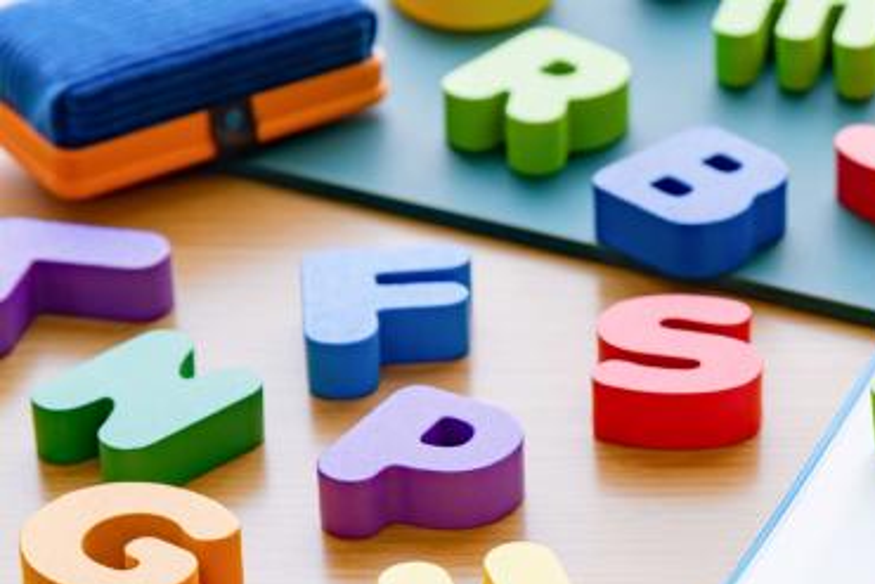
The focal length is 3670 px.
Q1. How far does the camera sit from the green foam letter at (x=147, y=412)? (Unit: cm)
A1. 46

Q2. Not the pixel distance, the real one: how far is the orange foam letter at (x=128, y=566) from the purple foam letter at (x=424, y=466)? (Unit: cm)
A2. 4

